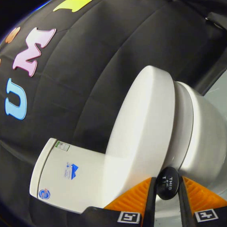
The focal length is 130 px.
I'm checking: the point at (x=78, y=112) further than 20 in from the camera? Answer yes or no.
yes
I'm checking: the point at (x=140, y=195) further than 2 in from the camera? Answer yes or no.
yes
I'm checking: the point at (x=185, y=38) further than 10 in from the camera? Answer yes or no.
yes
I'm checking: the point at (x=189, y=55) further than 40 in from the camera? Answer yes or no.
no
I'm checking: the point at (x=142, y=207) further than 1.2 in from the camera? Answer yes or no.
yes
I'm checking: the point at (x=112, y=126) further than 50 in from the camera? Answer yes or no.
no
